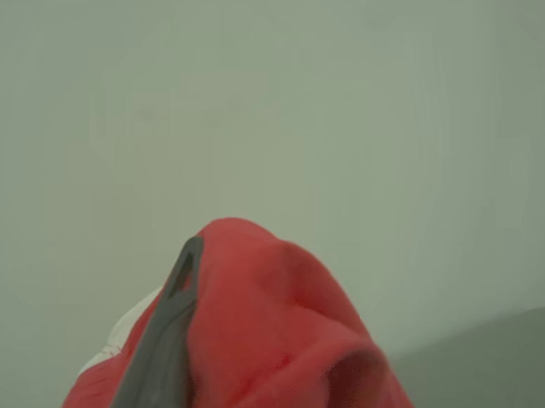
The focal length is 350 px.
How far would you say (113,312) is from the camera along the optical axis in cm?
34.8

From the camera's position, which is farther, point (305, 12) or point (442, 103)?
point (442, 103)

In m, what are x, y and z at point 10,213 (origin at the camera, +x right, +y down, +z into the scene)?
(-0.239, 0.007, 0.286)

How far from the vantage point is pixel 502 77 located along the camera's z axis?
0.547m

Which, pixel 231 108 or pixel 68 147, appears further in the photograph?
pixel 231 108

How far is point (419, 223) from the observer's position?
52.1 centimetres

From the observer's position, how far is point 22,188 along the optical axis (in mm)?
288

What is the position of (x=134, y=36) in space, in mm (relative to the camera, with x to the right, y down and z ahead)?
(-125, -153, 313)

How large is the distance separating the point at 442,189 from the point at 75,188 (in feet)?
1.579

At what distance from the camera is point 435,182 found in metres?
0.521

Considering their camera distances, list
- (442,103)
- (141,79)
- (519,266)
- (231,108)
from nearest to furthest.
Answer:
(141,79) < (231,108) < (442,103) < (519,266)

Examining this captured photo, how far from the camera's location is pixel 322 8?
0.397 metres

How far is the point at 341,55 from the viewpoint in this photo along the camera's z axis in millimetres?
421

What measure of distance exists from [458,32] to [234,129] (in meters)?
0.332

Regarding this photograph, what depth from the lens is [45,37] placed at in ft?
0.916

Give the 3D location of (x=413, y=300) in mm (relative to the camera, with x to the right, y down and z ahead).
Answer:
(218, 151, 554)

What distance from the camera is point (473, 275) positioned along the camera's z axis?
2.030ft

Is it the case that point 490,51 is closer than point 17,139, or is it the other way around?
point 17,139

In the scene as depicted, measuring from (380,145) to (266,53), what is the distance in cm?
18.9

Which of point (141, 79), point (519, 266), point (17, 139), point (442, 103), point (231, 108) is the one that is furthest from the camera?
point (519, 266)

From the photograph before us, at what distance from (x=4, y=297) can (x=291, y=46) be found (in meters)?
0.390

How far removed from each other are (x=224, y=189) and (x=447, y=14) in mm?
359

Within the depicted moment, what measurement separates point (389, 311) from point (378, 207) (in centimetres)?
17.1
